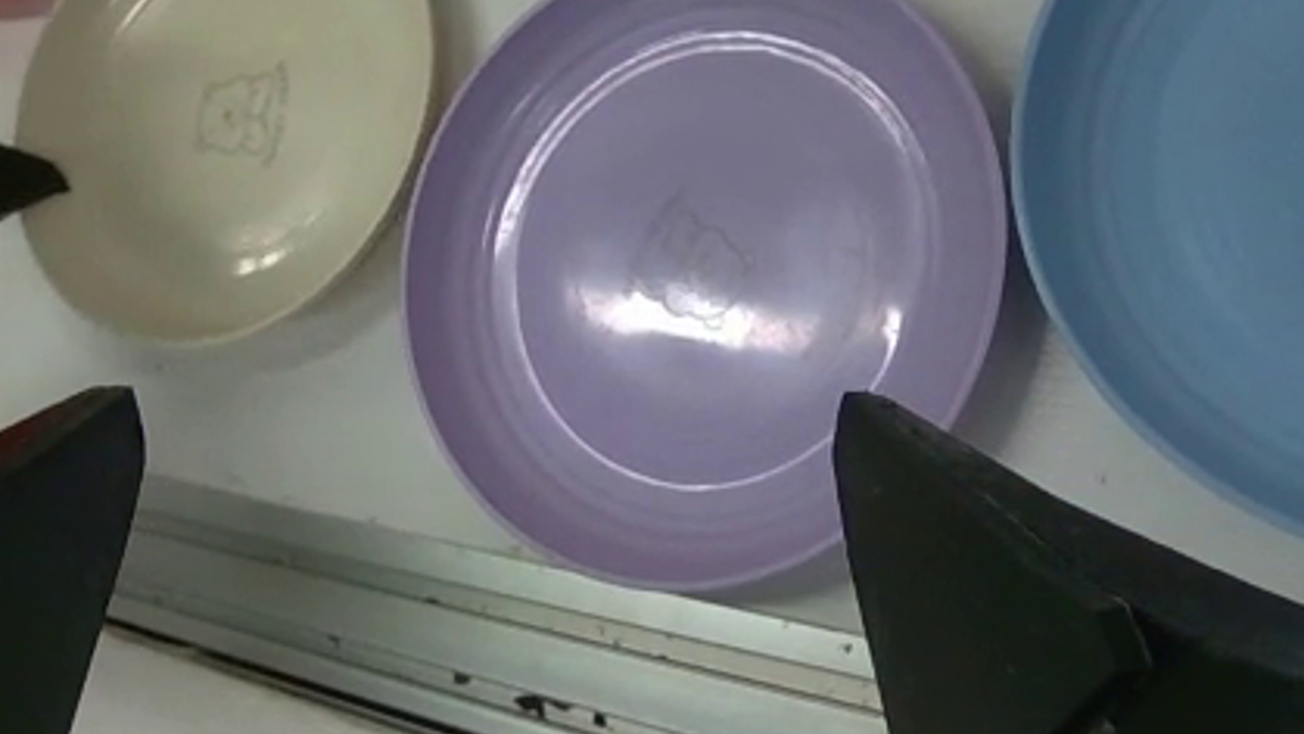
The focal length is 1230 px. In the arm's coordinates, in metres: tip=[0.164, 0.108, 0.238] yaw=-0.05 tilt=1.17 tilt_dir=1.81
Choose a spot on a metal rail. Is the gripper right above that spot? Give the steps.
Metal rail: pixel (443, 614)
Going straight down, the gripper lands at: (979, 476)
Gap right in the picture ≈ -0.184 m
Gap up in the picture ≈ -0.043 m
Picture right, in the arm's axes = (cos(yaw), sin(yaw)) = (cos(-0.05), sin(-0.05)) = (0.999, -0.050)
Picture up, in the arm's axes = (-sin(yaw), cos(yaw)) = (0.050, 0.999)
Move = gap right × picture right + gap up × picture up = -0.184 × (0.999, -0.050) + (-0.043) × (0.050, 0.999) = (-0.186, -0.034) m
Target = tip + move = (0.164, 0.108) + (-0.186, -0.034) = (-0.022, 0.074) m
Length of the move = √((-0.186)² + (-0.034)²) = 0.189 m
Lined up (within 0.02 m)? 0.189 ≥ 0.02, so no
